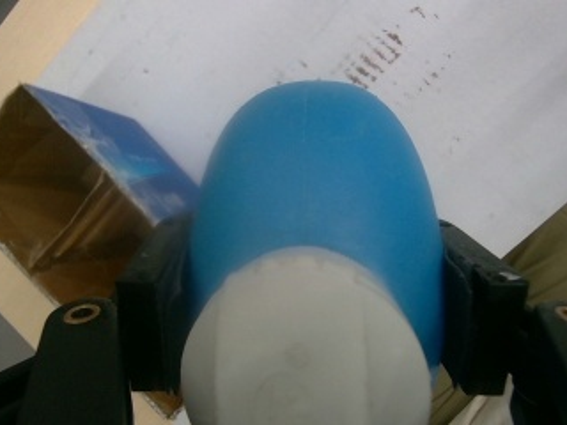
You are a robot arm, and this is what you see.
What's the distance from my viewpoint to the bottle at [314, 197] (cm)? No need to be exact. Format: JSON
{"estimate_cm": 8}
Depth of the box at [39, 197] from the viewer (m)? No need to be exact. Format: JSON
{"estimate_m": 0.34}
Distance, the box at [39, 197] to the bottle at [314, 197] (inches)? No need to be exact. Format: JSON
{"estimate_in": 14}
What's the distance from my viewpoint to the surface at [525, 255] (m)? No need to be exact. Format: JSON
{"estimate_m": 0.53}
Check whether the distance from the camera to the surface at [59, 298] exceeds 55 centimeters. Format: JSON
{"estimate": false}
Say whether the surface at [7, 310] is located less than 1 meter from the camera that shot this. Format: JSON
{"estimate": true}
